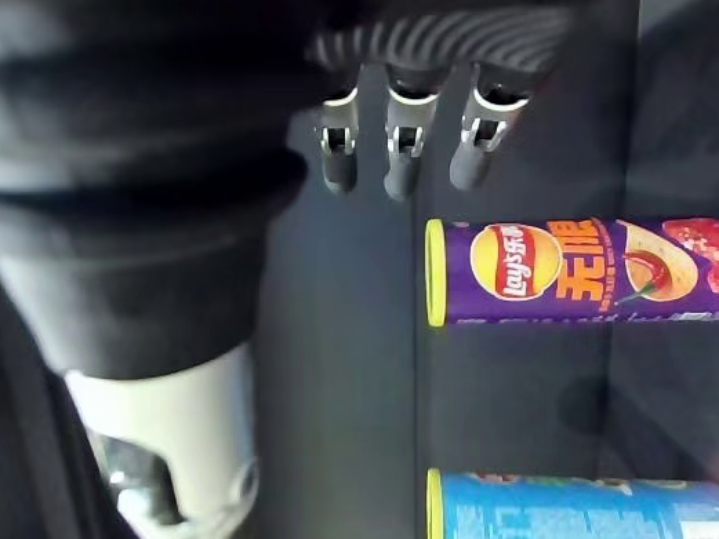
the spot at pixel [478, 95] depth: 12.6 cm
nearer the camera, the spot at pixel [595, 338] or the spot at pixel [485, 133]: The spot at pixel [485, 133]
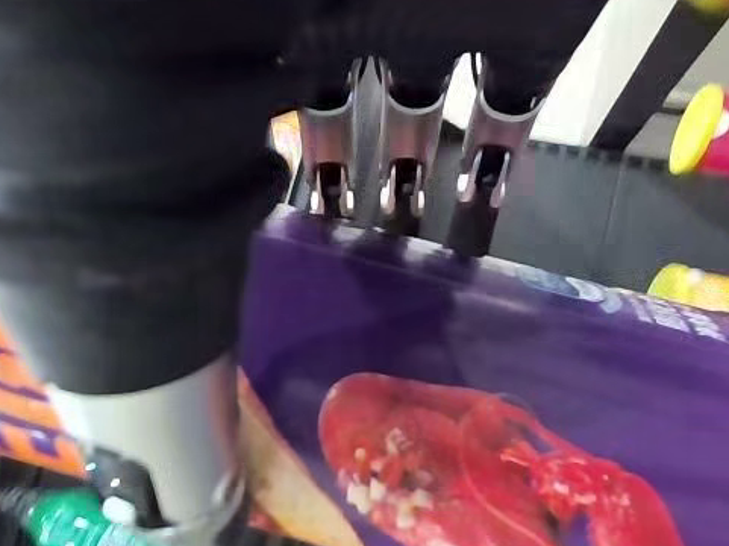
the spot at pixel [660, 396] depth: 9.4 cm
nearer the camera, the spot at pixel [93, 238] or the spot at pixel [212, 437]: The spot at pixel [93, 238]
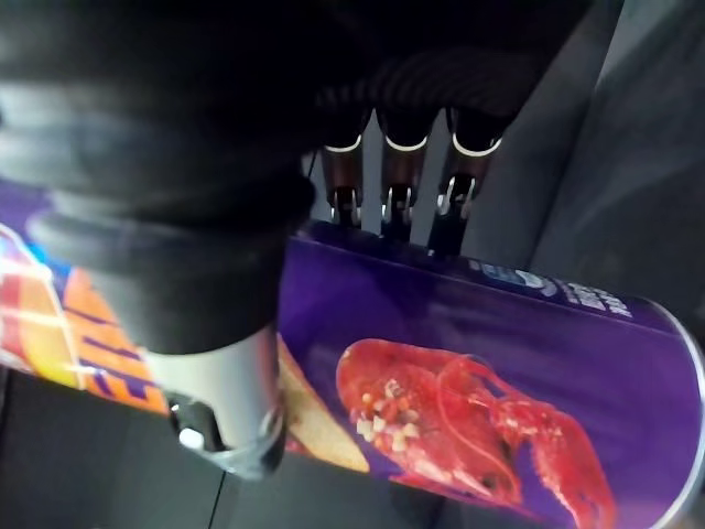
the spot at pixel [39, 309] depth: 9.2 cm
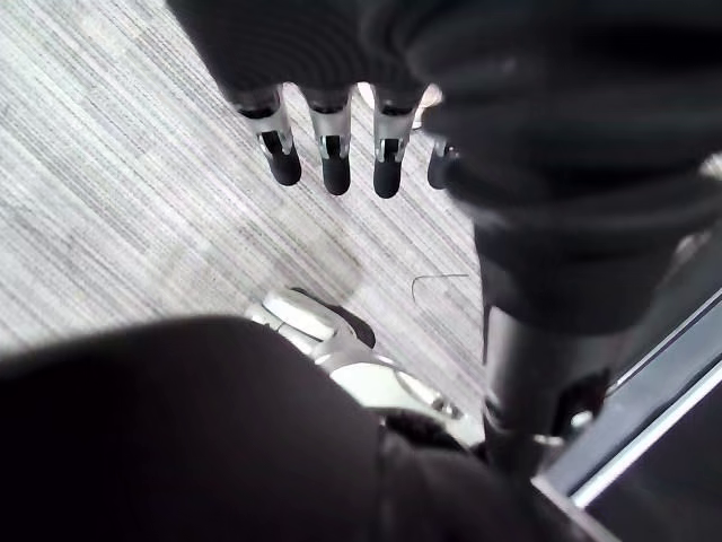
the spot at pixel [390, 226] depth: 57.8 cm
